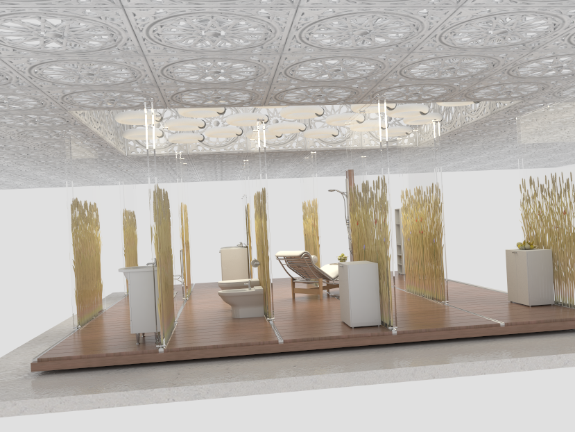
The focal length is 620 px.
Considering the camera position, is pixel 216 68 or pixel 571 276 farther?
pixel 571 276

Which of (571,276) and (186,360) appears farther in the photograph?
(571,276)

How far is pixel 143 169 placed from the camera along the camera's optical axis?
1529 centimetres

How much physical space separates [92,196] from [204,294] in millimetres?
3192

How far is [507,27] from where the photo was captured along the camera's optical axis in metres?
5.18

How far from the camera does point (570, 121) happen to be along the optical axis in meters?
7.41

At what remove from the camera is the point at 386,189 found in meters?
6.80

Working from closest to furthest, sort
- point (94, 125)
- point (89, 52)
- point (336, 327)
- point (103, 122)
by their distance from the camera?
point (89, 52), point (336, 327), point (94, 125), point (103, 122)

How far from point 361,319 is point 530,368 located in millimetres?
1933

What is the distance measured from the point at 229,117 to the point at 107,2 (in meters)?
6.08

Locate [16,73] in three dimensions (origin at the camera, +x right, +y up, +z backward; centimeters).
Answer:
(-259, 136, -600)

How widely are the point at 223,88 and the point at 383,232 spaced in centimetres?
241

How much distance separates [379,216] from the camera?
6.94 m

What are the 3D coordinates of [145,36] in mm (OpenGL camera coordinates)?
(-1146, 1447, -5024)

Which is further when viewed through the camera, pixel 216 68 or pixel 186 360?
pixel 186 360

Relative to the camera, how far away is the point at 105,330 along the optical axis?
7.86m

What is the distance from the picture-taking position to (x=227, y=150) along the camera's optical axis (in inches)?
508

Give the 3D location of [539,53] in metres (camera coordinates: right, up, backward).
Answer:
(2.52, 1.61, -6.07)

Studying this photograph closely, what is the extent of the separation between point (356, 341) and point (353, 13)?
3468mm

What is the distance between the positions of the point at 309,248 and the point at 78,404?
7656mm

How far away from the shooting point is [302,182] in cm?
1330

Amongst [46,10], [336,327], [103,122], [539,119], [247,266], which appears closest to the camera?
[46,10]

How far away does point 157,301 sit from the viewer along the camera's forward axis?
21.4 feet
